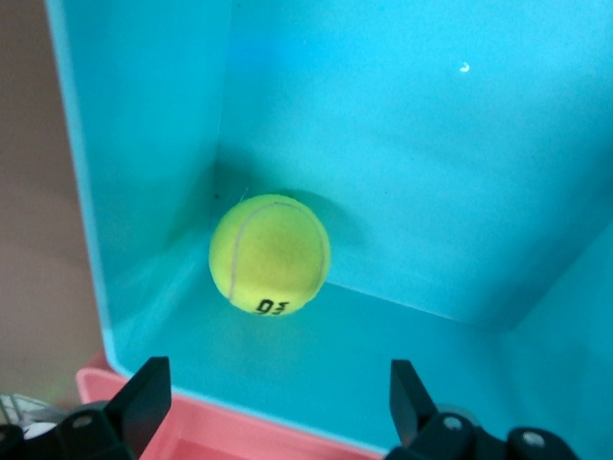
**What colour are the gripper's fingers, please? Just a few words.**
Black

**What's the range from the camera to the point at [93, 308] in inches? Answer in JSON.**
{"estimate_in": 12.9}

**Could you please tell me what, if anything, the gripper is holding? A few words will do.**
Nothing; it's open and empty

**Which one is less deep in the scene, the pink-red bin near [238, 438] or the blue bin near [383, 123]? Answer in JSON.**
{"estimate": "blue bin"}

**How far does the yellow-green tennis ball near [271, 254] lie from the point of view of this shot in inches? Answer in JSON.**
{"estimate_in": 7.4}

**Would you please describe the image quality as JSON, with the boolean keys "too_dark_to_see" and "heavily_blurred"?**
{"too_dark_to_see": false, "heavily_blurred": false}

